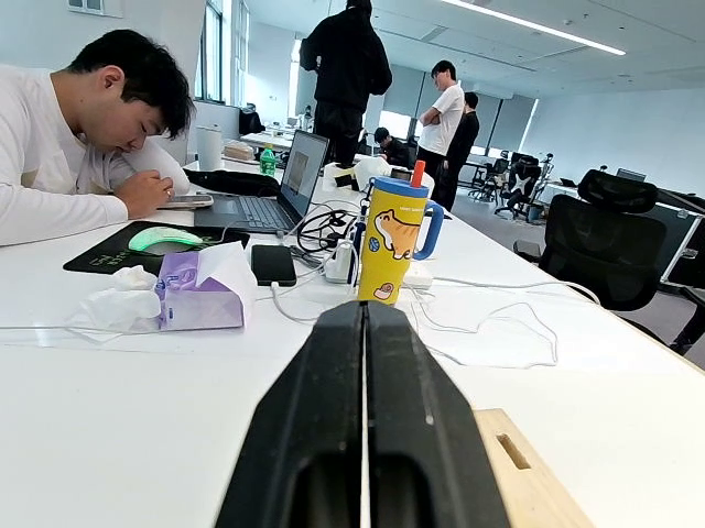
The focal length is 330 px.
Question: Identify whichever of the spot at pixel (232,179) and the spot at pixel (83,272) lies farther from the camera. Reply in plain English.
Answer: The spot at pixel (232,179), it's more distant.

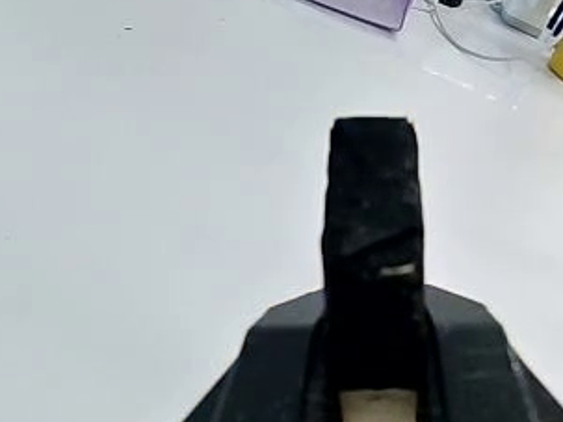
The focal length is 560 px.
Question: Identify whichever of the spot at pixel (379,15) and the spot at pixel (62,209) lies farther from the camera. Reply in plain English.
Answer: The spot at pixel (379,15), it's more distant.

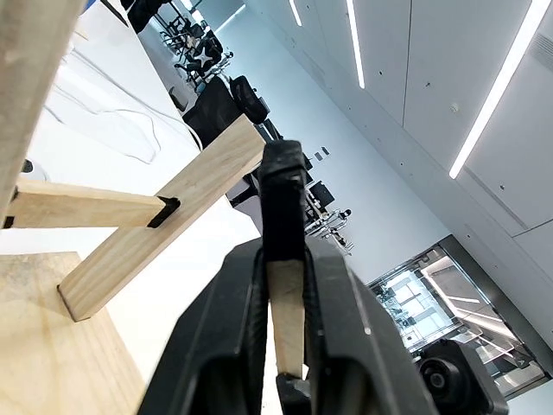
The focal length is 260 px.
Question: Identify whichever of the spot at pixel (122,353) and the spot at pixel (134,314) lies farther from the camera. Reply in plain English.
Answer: The spot at pixel (134,314), it's more distant.

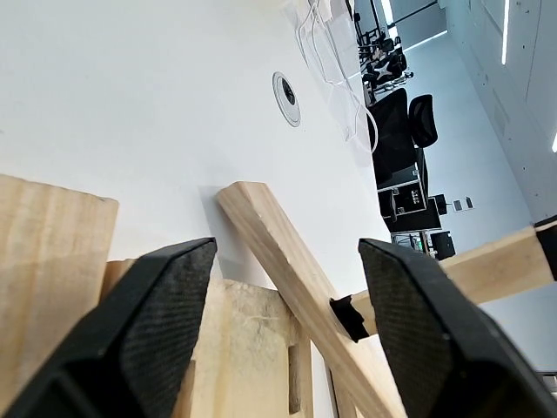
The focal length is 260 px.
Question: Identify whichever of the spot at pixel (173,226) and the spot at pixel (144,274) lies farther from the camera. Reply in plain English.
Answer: The spot at pixel (173,226), it's more distant.

